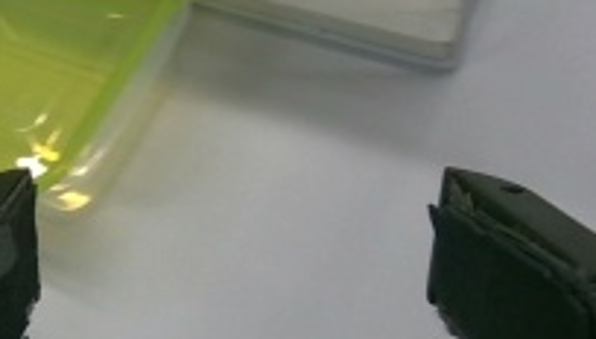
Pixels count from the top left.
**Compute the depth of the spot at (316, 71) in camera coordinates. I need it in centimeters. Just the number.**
26.4

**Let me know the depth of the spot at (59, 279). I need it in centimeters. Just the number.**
23.0

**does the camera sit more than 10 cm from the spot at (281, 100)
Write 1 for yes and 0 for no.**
1

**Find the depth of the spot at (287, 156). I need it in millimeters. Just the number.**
247

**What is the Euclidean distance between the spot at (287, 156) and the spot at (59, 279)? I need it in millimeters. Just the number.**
99

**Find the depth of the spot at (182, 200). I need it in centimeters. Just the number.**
24.2

